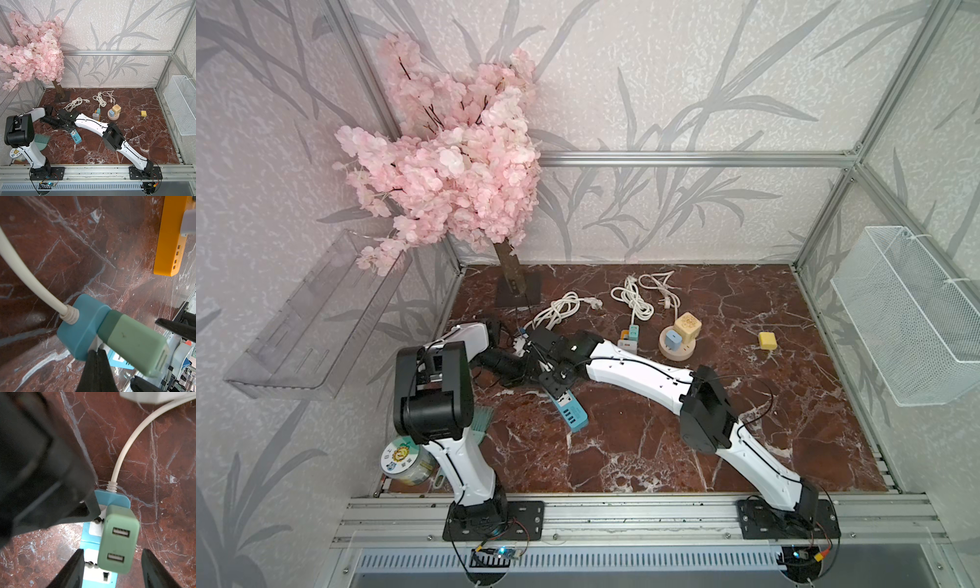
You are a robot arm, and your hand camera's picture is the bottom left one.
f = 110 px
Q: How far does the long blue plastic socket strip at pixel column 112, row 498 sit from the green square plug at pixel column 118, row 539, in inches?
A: 2 in
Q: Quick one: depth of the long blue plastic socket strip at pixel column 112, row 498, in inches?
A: 5 in
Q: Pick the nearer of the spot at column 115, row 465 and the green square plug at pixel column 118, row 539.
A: the green square plug at pixel column 118, row 539
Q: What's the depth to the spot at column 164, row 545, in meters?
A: 0.15 m
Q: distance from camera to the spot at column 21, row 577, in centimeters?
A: 17 cm
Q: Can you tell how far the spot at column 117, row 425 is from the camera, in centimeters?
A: 15 cm
